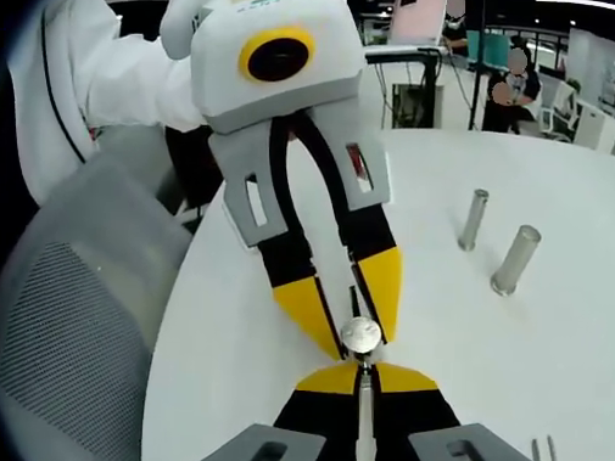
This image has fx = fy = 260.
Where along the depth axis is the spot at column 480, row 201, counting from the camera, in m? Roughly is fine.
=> 0.18 m
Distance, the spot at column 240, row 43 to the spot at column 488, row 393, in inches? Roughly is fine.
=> 9 in
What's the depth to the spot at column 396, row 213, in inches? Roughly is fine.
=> 11 in
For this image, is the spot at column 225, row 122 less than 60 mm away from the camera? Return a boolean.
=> false
